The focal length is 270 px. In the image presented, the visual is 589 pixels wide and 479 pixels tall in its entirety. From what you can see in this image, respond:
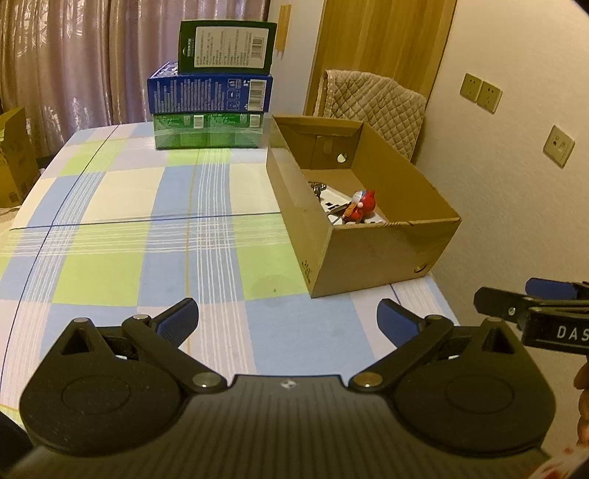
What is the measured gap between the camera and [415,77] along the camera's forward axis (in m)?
0.818

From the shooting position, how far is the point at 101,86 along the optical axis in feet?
3.804

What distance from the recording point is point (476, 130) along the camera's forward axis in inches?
28.36

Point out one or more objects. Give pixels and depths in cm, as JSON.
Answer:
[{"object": "open cardboard box", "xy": [372, 254], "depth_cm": 33.4}, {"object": "checked tablecloth", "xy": [147, 235], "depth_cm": 41.2}]

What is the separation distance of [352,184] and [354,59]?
46.9 cm

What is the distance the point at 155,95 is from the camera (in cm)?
50.4

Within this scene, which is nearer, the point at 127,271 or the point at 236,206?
the point at 127,271

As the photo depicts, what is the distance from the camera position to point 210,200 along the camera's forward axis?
0.496 metres

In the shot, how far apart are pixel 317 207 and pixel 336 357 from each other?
185 millimetres

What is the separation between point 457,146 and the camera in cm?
81.5

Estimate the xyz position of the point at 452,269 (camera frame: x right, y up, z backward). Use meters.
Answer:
(0.618, -0.133, -0.899)

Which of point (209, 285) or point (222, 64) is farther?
point (222, 64)

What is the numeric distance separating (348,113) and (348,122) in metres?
0.299

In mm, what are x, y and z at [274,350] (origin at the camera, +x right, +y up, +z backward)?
(-17, -140, -311)

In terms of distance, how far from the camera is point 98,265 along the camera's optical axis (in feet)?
1.147

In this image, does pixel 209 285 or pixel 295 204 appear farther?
pixel 295 204

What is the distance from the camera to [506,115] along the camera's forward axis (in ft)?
1.930

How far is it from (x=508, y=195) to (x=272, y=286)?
77.3 cm
